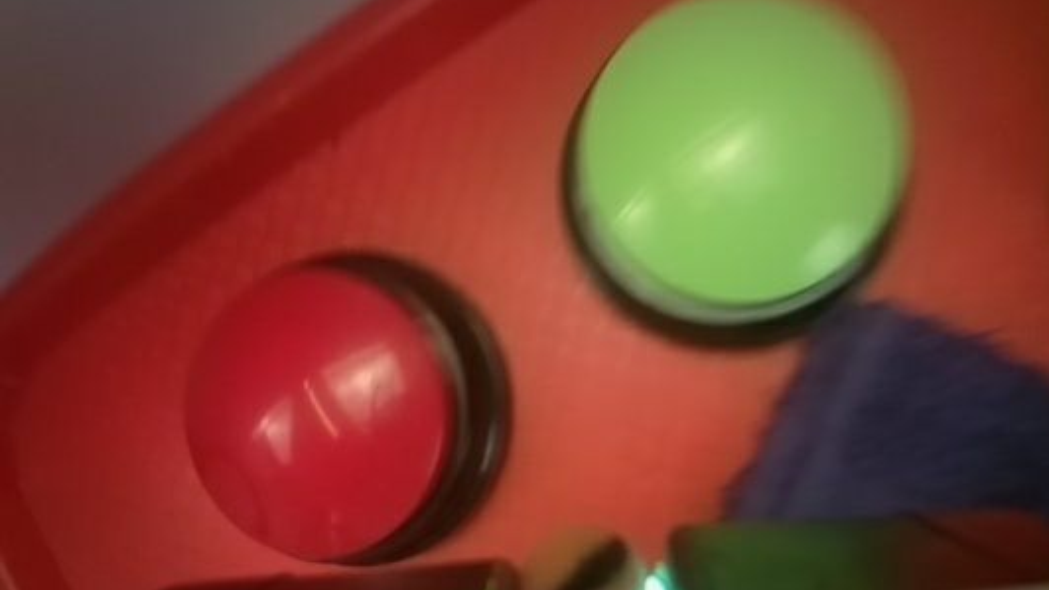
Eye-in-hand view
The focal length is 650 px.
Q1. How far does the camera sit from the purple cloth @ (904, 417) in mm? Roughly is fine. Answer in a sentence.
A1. From the viewpoint of this photo, the purple cloth @ (904, 417) is 151mm away.

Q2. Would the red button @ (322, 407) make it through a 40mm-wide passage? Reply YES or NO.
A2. NO

